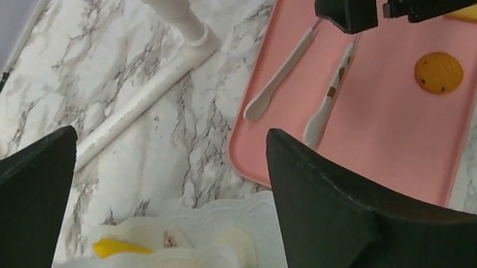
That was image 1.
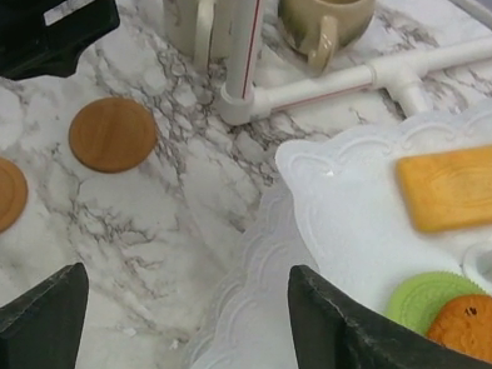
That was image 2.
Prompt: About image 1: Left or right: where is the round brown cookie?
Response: Right.

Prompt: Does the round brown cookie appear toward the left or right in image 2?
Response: Right.

